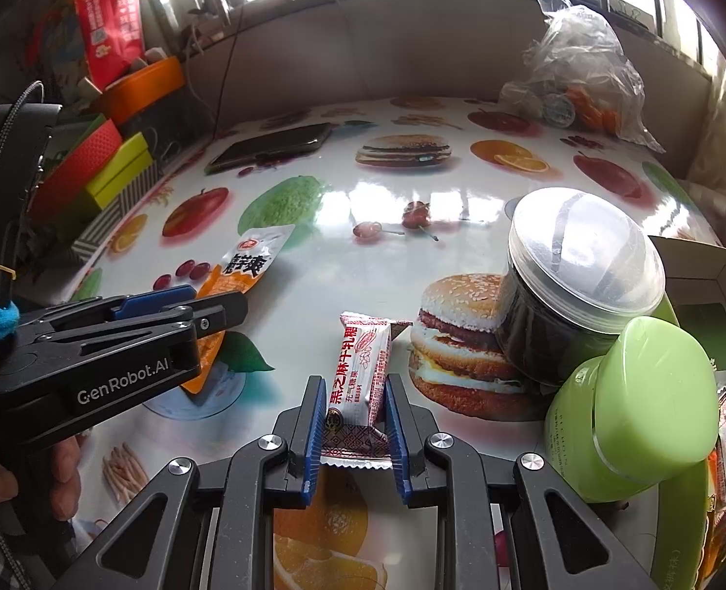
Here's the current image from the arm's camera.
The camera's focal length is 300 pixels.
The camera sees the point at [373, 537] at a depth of 0.088 m.
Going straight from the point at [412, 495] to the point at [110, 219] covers 0.517 m.
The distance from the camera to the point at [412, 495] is 0.063 m.
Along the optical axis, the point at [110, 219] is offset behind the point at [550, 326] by 0.242 m.
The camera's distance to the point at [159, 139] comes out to 0.432 m.
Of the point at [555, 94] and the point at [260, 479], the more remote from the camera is the point at [555, 94].
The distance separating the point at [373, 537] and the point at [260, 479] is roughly 0.063 m.
